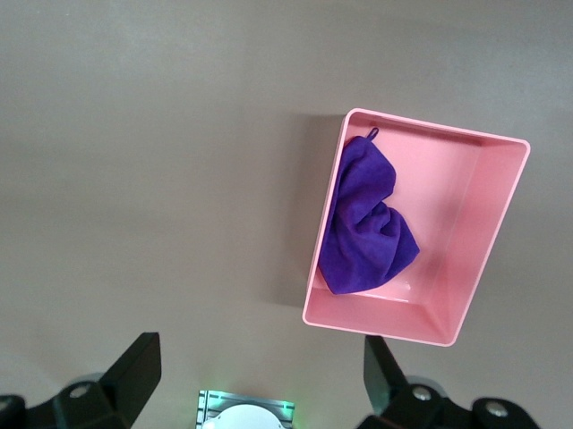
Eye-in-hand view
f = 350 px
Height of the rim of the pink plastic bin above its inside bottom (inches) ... 3.9
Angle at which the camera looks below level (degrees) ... 72
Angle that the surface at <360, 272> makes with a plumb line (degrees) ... 84
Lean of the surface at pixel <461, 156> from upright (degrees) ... 89
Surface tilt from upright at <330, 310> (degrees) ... 2
